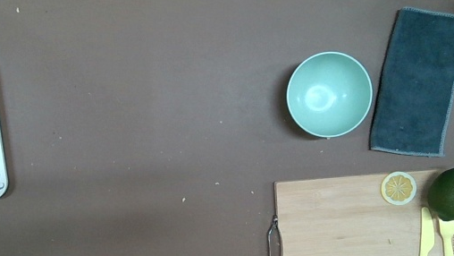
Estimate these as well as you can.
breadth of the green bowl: 0.130 meters.
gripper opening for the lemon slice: 0.061 meters.
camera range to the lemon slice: 0.589 meters.
